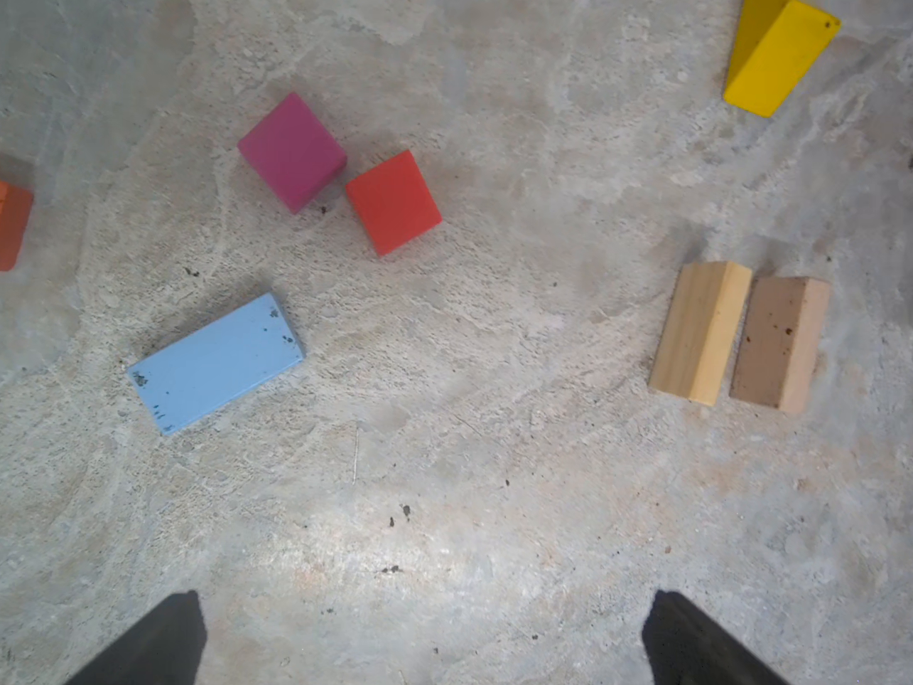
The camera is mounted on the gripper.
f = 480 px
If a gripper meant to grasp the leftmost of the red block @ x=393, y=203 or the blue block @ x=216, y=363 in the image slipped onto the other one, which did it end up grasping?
the red block

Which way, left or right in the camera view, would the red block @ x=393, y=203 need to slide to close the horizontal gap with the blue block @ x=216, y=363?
left

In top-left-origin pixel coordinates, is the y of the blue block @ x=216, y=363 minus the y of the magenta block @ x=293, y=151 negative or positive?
positive

